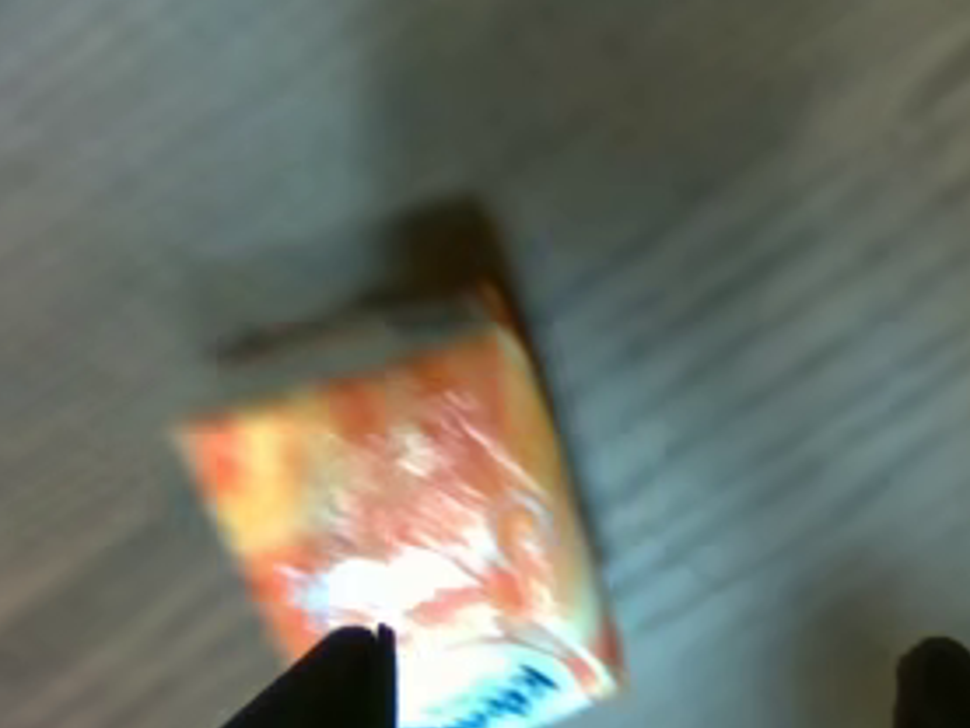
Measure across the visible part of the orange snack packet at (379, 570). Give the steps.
Actual size ≈ 5.1 cm
Edge pixels: (262, 616), (572, 495)
Size in pixels = √((572 − 262)² + (616 − 495)²) = 333 px
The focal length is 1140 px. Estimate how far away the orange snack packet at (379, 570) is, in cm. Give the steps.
Distance = focal length × actual size ÷ size in pixels = 1140 × 5.1 ÷ 333 = 17.5 cm
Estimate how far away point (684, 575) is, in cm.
21.8
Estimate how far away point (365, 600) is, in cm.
17.8
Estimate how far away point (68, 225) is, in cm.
17.8
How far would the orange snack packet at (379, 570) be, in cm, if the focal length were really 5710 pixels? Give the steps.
Distance = focal length × actual size ÷ size in pixels = 5710 × 5.1 ÷ 333 = 87.5 cm
